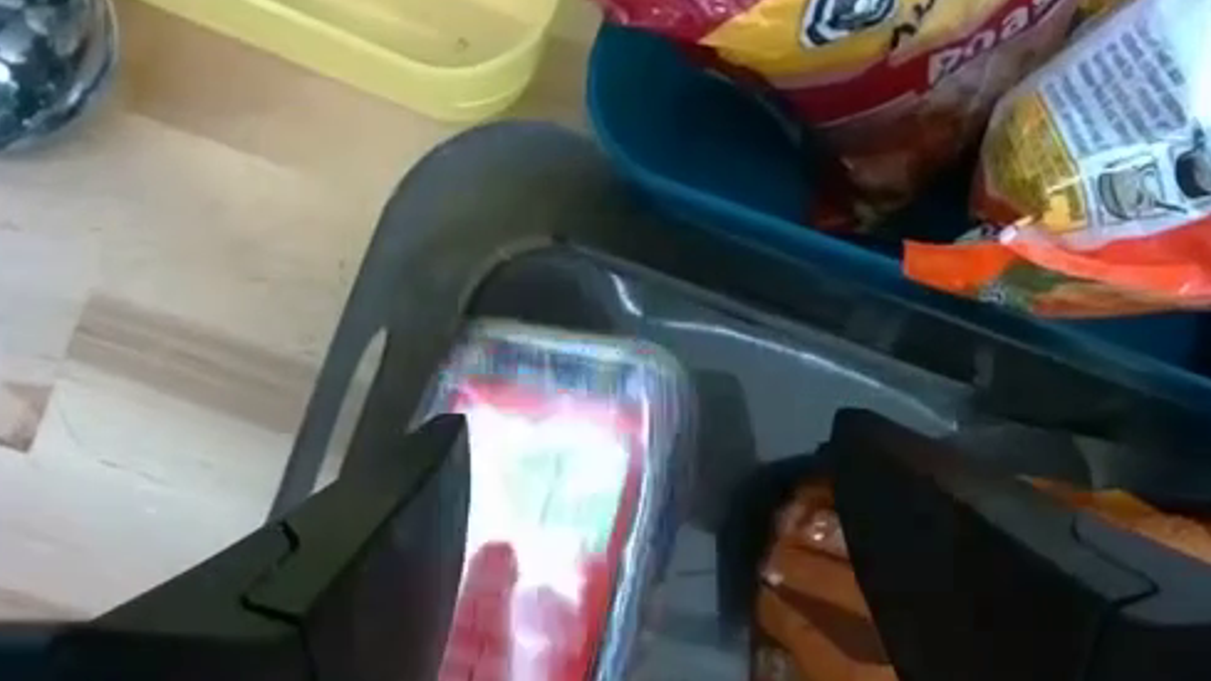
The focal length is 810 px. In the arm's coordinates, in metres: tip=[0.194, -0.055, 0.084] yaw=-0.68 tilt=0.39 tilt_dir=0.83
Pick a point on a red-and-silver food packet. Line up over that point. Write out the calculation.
Red-and-silver food packet: at (543, 508)
Going straight down, the gripper lands at: (626, 404)
Offset right in the image ~ -0.019 m
Offset up in the image ~ -0.015 m
Image right, in the arm's axes = (cos(yaw), sin(yaw)) = (cos(-0.68), sin(-0.68)) = (0.778, -0.629)
Image up, in the arm's axes = (-sin(yaw), cos(yaw)) = (0.629, 0.778)
Move = offset right * image right + offset up * image up = -0.019 * (0.778, -0.629) + (-0.015) * (0.629, 0.778) = (-0.024, 0.000) m
New position = tip + move = (0.194, -0.055) + (-0.024, 0.000) = (0.170, -0.055) m
Distance to move = sqrt((-0.024)**2 + 0.000**2) = 0.024 m
Lined up already (within 0.02 m)? 0.024 >= 0.02, so no
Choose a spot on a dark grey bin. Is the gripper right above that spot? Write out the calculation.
Dark grey bin: at (454, 191)
Going straight down, the gripper lands at: (626, 404)
Offset right in the image ~ -0.043 m
Offset up in the image ~ 0.054 m
Image right, in the arm's axes = (cos(yaw), sin(yaw)) = (cos(-0.68), sin(-0.68)) = (0.778, -0.629)
Image up, in the arm's axes = (-sin(yaw), cos(yaw)) = (0.629, 0.778)
Move = offset right * image right + offset up * image up = -0.043 * (0.778, -0.629) + 0.054 * (0.629, 0.778) = (0.001, 0.069) m
New position = tip + move = (0.194, -0.055) + (0.001, 0.069) = (0.195, 0.014) m
Distance to move = sqrt(0.001**2 + 0.069**2) = 0.069 m
Lined up (within 0.02 m)? 0.069 >= 0.02, so no
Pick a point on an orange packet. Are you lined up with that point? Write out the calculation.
Orange packet: at (811, 598)
Going straight down, the gripper lands at: (626, 404)
Offset right in the image ~ 0.041 m
Offset up in the image ~ -0.043 m
Image right, in the arm's axes = (cos(yaw), sin(yaw)) = (cos(-0.68), sin(-0.68)) = (0.778, -0.629)
Image up, in the arm's axes = (-sin(yaw), cos(yaw)) = (0.629, 0.778)
Move = offset right * image right + offset up * image up = 0.041 * (0.778, -0.629) + (-0.043) * (0.629, 0.778) = (0.005, -0.059) m
New position = tip + move = (0.194, -0.055) + (0.005, -0.059) = (0.199, -0.114) m
Distance to move = sqrt(0.005**2 + (-0.059)**2) = 0.059 m
Lined up (within 0.02 m)? 0.059 >= 0.02, so no
